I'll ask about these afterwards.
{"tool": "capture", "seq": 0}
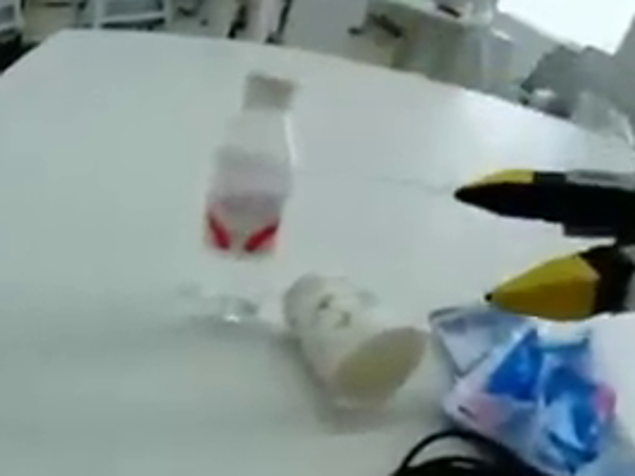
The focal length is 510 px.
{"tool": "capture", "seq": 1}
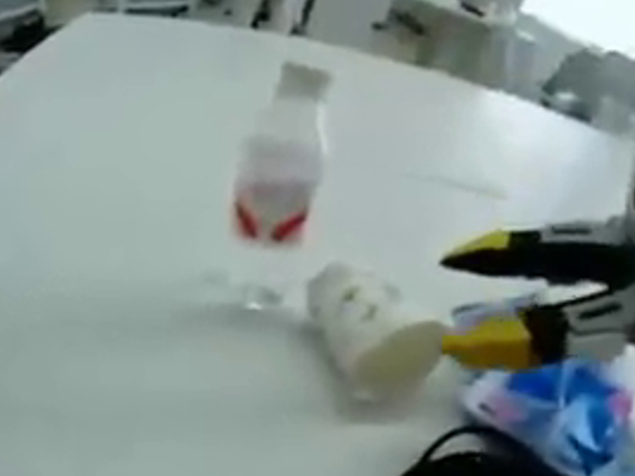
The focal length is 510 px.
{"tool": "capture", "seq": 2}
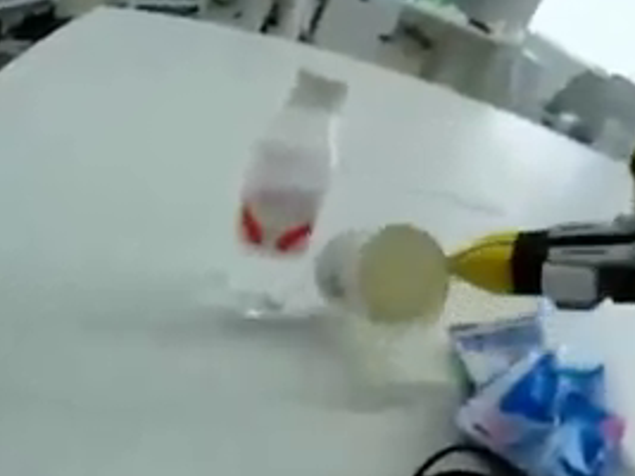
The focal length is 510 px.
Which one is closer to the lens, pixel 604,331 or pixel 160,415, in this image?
Pixel 160,415, by the look of it.
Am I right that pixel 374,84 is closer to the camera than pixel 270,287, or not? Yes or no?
No
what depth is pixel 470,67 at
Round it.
Maybe 354 cm.
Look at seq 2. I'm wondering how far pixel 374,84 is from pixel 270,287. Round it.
My estimate is 69 cm.
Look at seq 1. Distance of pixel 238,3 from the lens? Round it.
267 cm or so.
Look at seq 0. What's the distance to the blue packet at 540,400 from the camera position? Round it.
Estimated at 28 cm.
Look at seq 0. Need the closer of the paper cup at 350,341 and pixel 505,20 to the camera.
The paper cup at 350,341 is closer.
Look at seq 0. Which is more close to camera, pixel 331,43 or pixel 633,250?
Pixel 633,250 is closest.
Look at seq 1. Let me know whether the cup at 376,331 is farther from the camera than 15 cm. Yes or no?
Yes
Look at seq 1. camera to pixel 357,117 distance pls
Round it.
Approximately 74 cm.
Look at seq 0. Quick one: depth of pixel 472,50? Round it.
Estimated at 323 cm.
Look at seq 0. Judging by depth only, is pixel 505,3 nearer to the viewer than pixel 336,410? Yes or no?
No
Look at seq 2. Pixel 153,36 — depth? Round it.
Maybe 85 cm.
